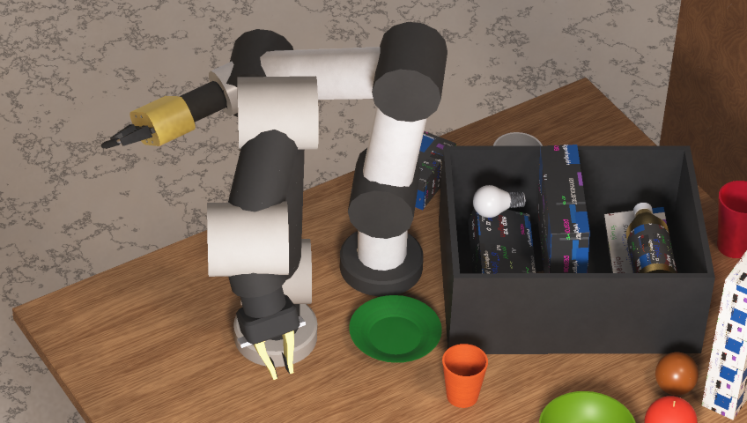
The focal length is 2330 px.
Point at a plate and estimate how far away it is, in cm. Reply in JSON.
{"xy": [395, 329], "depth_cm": 368.6}
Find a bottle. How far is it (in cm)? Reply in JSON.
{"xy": [649, 242], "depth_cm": 363.4}
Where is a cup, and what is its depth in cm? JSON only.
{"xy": [463, 374], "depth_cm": 359.4}
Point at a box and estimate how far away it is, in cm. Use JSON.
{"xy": [562, 211], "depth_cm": 361.3}
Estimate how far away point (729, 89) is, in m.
4.152
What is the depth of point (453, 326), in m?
3.611
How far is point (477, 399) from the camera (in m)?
3.579
